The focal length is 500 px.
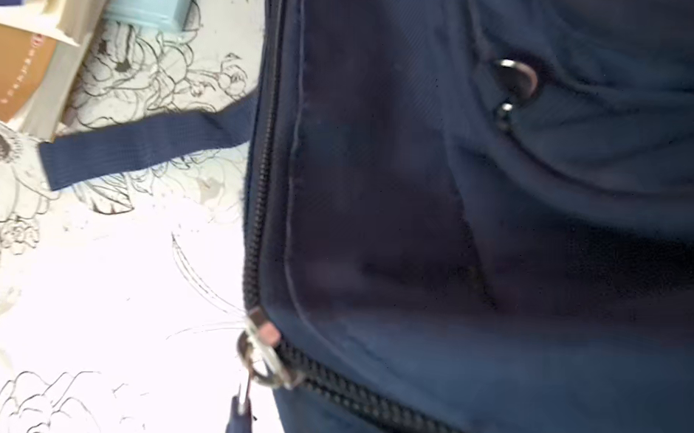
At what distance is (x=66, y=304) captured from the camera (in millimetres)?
229

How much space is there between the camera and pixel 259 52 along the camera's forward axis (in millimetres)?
235

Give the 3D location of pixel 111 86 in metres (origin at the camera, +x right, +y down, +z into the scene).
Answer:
(-0.120, -0.063, 0.238)

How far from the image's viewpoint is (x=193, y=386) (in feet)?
0.731

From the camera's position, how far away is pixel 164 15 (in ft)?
0.735

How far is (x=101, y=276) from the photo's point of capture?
229mm

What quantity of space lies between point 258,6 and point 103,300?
0.504 ft

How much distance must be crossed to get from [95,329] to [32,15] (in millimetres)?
138

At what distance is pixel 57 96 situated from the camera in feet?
0.686

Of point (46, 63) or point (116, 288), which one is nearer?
point (46, 63)

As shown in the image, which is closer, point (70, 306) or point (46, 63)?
point (46, 63)

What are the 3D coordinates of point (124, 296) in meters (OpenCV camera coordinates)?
(-0.110, 0.037, 0.228)

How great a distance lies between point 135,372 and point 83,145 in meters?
0.109

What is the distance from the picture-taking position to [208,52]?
23.7 centimetres

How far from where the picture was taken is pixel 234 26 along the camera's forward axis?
9.33 inches

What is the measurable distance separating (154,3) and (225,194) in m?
0.090

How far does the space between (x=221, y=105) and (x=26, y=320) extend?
147 mm

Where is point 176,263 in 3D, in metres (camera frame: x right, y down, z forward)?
(-0.082, 0.021, 0.228)

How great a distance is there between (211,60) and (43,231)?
0.396ft

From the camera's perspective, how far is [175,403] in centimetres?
22.2
